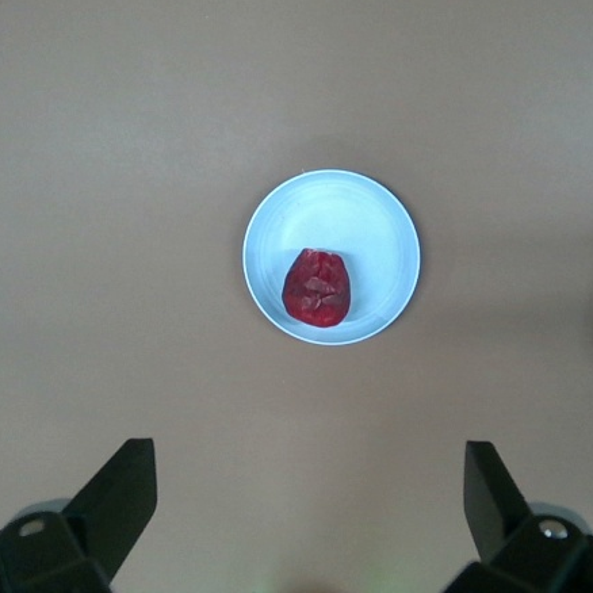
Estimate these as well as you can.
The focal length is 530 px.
the plate width (real) = 20.0 cm.
